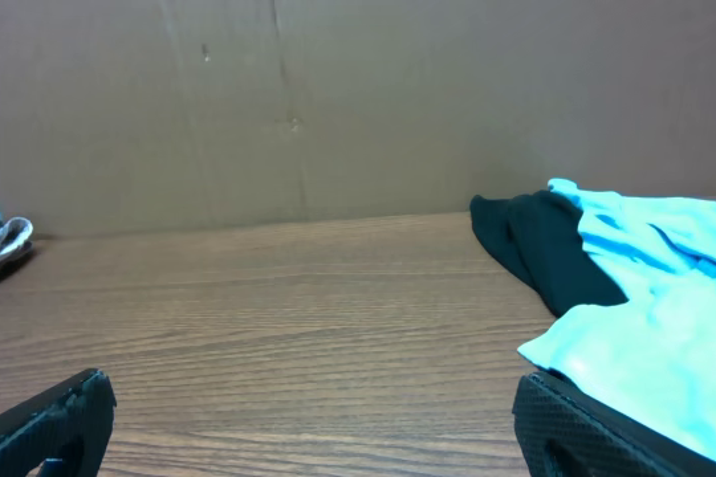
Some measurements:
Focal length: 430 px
Only counting the approach direction, the black cloth at column 524, row 225 is forward of the fingertip plane by 36.8cm.
The estimated depth of the light-blue garment at column 645, row 351 from the camera is 29.9cm.
With the gripper as reference, the light-blue garment at column 645, row 351 sits to the right.
